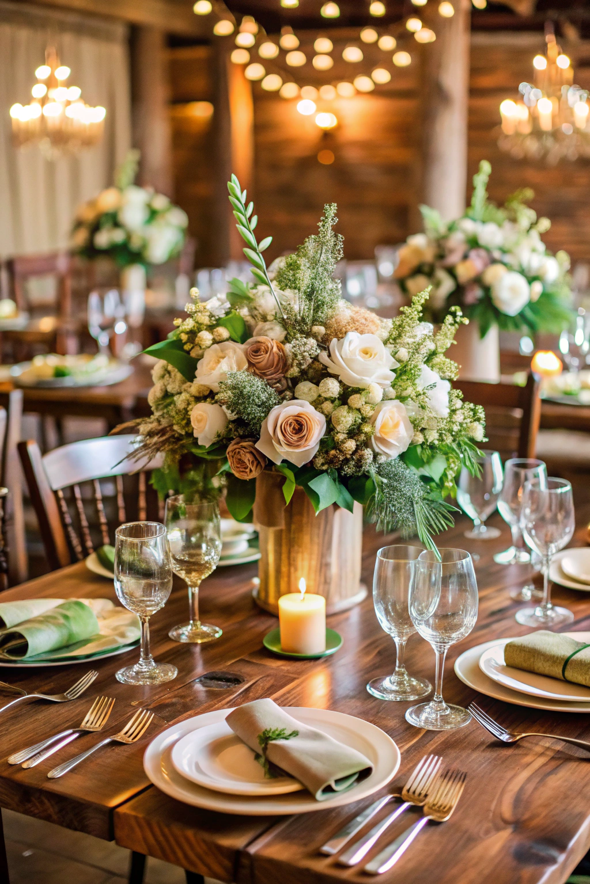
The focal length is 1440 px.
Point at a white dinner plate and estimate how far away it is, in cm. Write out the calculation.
Pixel: (276, 801)
Endpoints: (147, 773), (398, 756)
Size in pixels = √((398 − 147)² + (773 − 756)²) = 252 px
Actual size ≈ 26.7 cm
Distance = focal length × actual size / size in pixels = 1440 × 26.7 / 252 = 152.6 cm
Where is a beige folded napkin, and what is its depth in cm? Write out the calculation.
Pixel: (298, 749)
Endpoints: (231, 712), (356, 782)
Size in pixels = √((356 − 231)² + (782 − 712)²) = 143 px
Actual size ≈ 15.1 cm
Distance = focal length × actual size / size in pixels = 1440 × 15.1 / 143 = 152.1 cm
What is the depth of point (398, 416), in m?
1.83
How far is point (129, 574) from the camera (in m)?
1.74
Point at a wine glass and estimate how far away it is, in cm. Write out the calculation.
Pixel: (441, 623)
Endpoints: (436, 729), (445, 549)
Size in pixels = √((445 − 436)² + (729 − 549)²) = 180 px
Actual size ≈ 20.5 cm
Distance = focal length × actual size / size in pixels = 1440 × 20.5 / 180 = 164.0 cm
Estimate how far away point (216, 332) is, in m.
1.91
